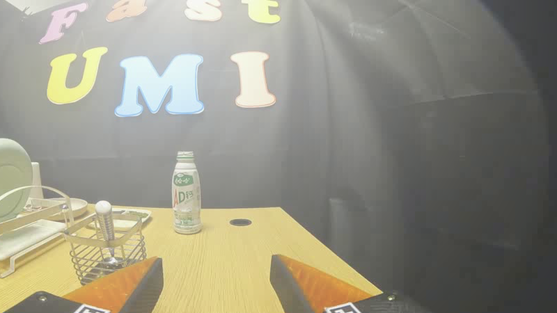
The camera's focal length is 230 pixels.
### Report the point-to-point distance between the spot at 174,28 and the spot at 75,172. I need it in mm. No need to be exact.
835 millimetres

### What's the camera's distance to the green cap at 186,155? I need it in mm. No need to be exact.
441 millimetres

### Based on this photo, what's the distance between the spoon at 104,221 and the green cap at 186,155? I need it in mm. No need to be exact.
292 millimetres

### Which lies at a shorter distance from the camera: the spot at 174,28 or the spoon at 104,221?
the spoon at 104,221

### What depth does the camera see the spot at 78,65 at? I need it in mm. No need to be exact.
637 millimetres

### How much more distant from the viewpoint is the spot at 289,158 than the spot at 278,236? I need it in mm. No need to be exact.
452 millimetres

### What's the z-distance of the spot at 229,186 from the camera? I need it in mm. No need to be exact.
836 millimetres

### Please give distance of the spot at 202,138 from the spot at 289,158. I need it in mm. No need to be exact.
347 millimetres

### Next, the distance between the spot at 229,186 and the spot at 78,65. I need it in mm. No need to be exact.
926 millimetres

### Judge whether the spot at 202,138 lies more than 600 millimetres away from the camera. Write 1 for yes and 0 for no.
1

